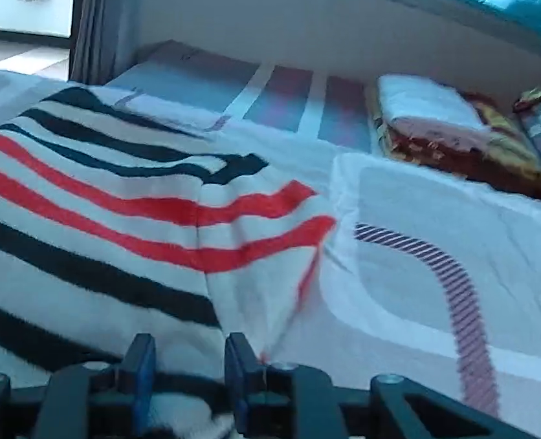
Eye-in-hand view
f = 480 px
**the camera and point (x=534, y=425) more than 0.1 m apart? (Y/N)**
Y

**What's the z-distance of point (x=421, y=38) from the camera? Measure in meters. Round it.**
1.7

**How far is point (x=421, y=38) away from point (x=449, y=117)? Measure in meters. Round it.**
0.7

